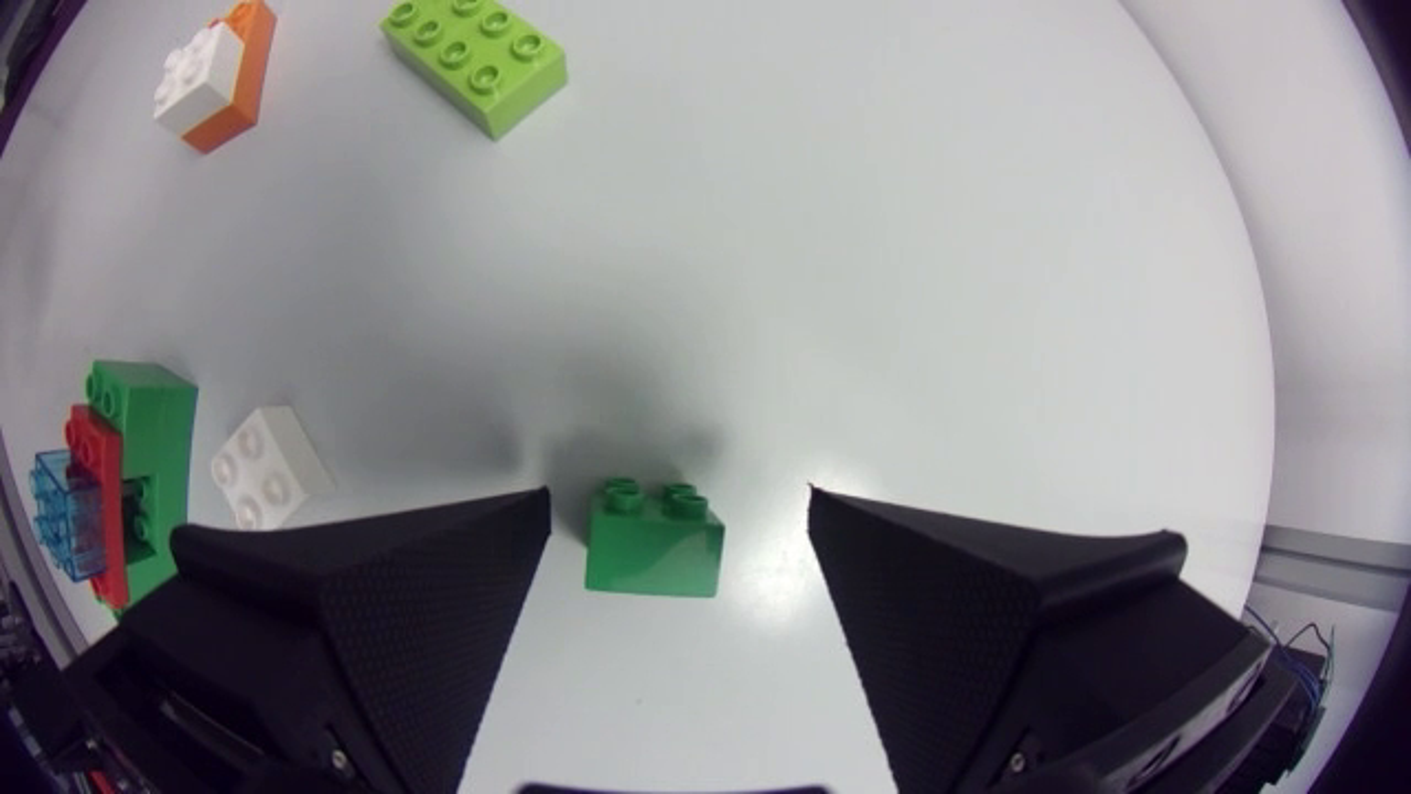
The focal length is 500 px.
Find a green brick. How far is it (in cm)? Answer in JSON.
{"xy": [653, 532], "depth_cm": 11.3}
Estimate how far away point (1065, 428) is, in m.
0.170
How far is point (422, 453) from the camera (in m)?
0.132
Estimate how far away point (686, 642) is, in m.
0.142
